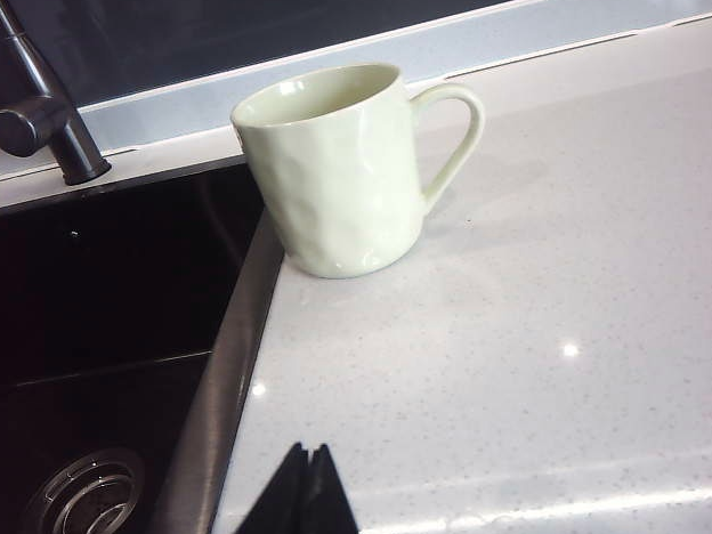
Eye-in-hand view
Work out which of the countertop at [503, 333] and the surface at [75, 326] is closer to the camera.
countertop at [503, 333]
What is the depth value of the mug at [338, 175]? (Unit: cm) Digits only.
24.6
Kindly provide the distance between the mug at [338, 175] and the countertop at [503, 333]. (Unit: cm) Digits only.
10.5
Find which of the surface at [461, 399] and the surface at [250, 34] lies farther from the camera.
surface at [250, 34]
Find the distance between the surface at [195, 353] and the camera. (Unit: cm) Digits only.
57.8
